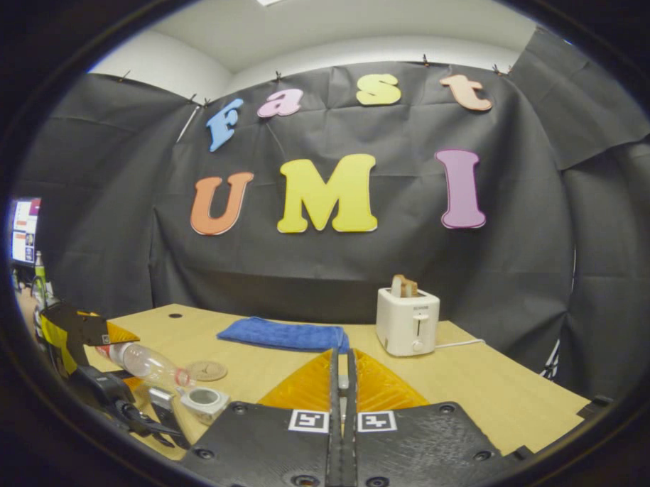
From the camera's viewpoint, the farther of the point at x=425, y=115 and the point at x=334, y=96 is the point at x=334, y=96.
The range from the camera to the point at x=158, y=241 is 0.941 m.
The picture puts the point at x=402, y=235 at a depth of 0.699 m.
The estimated depth of the point at x=296, y=287 from the camera is 0.783 m.
The camera sees the point at x=215, y=183 at a depth of 0.968 m.
The scene depth at the point at x=450, y=105 is 0.670 m.
